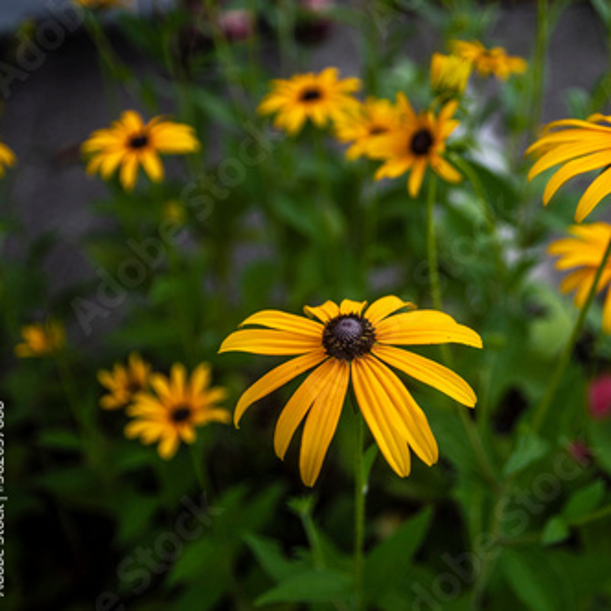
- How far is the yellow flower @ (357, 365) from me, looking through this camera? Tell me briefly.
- In this image, the depth of the yellow flower @ (357, 365) is roughly 27.0 centimetres.
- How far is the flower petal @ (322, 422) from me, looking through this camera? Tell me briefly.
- In this image, the depth of the flower petal @ (322, 422) is roughly 25.8 centimetres.
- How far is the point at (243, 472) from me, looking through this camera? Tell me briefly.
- In this image, the depth of the point at (243, 472) is roughly 57.2 centimetres.
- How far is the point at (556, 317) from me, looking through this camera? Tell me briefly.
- In this image, the depth of the point at (556, 317) is roughly 63.3 centimetres.
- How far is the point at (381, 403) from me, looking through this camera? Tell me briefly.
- In this image, the depth of the point at (381, 403) is roughly 26.6 centimetres.
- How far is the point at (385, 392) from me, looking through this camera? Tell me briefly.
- In this image, the depth of the point at (385, 392) is roughly 26.8 centimetres.
